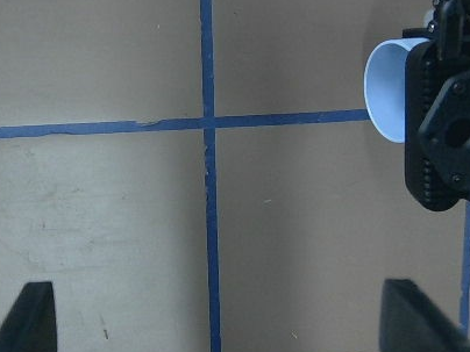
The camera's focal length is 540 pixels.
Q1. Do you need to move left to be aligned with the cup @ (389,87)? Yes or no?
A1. no

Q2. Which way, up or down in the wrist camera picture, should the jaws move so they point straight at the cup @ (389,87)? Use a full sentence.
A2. From the wrist cam's viewpoint, getting the tool on the cup @ (389,87) means going up.

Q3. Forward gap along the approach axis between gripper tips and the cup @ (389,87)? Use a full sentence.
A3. The along-axis distance from the fingertips to the cup @ (389,87) works out to 30.8cm.

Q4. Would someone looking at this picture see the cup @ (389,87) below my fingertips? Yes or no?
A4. No.

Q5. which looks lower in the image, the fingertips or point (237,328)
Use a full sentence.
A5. In the image, point (237,328) appears lower than the fingertips.

